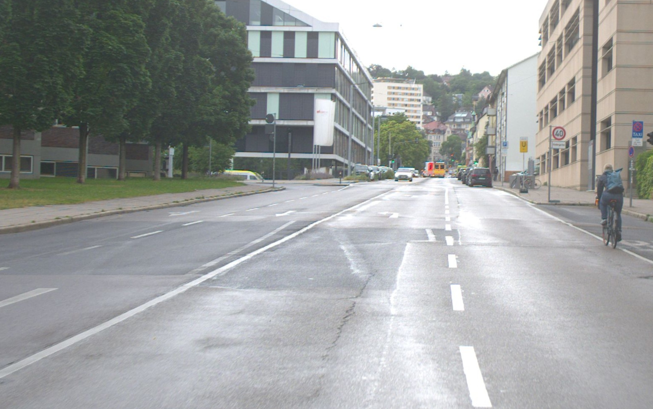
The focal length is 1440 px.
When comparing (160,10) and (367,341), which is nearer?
(367,341)

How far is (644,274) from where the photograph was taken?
67.5ft

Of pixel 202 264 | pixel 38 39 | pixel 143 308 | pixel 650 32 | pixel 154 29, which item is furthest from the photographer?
pixel 650 32

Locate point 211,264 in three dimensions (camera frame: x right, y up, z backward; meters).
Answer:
(-1.69, -0.87, -21.22)

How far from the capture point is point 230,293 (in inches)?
652

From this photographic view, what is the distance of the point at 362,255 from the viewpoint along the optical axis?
925 inches

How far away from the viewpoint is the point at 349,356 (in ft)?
37.3

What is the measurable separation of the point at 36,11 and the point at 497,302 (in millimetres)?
43363

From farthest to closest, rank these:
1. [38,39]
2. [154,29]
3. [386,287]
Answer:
[154,29] → [38,39] → [386,287]

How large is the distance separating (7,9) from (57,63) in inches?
342

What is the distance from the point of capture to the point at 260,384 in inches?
394

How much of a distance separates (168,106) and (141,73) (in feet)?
35.7

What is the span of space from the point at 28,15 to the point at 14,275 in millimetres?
38888

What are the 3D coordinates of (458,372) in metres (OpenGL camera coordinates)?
(0.98, -1.24, -10.71)

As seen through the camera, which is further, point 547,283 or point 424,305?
point 547,283

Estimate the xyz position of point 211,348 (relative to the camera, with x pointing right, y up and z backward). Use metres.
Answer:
(-0.94, -1.18, -11.92)

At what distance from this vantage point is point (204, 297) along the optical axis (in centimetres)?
1608

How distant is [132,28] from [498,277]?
50.5 m

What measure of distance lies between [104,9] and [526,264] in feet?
159

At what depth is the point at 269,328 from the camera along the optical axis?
530 inches

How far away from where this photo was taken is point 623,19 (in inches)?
3051

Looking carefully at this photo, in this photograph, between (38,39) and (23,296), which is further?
(38,39)

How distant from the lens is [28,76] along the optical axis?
184 feet
